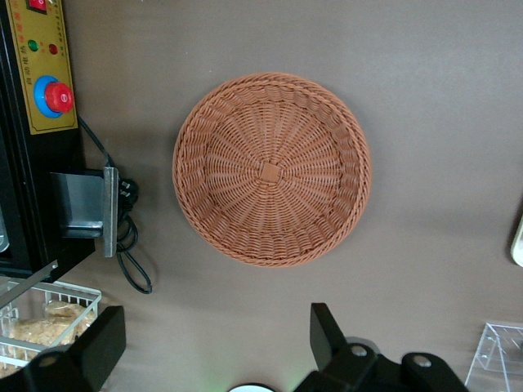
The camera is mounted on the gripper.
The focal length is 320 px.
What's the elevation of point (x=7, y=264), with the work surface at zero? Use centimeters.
12.7 centimeters

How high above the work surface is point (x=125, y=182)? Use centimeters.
2.6 centimeters

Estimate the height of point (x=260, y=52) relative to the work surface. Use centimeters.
0.0 centimeters

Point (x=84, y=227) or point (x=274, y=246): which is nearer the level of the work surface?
Point (x=274, y=246)

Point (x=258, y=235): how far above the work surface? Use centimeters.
1.6 centimeters

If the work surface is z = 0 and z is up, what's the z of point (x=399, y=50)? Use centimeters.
0.0 centimeters

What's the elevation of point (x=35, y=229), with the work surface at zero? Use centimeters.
12.8 centimeters

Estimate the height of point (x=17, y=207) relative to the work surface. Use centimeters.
13.4 centimeters

